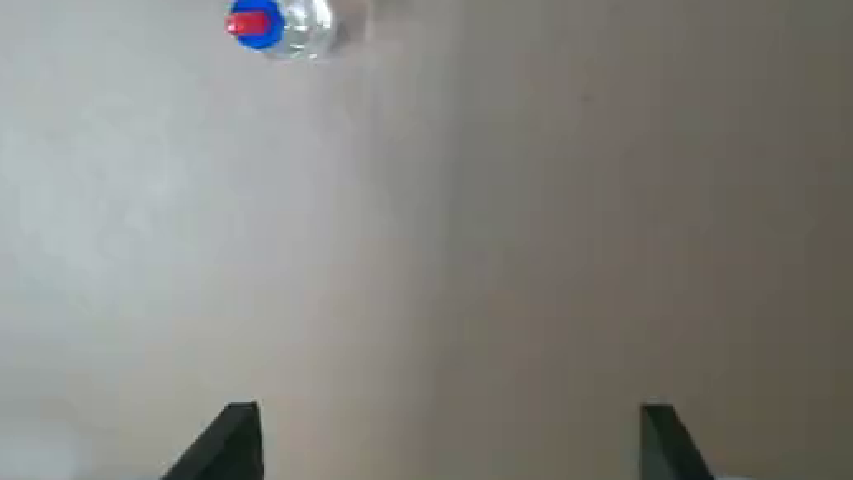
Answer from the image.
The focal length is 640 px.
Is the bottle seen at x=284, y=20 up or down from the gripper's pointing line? up
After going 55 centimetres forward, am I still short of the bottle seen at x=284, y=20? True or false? false
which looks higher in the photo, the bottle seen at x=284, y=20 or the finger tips the bottle seen at x=284, y=20
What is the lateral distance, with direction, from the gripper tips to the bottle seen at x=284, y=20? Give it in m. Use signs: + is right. -0.130
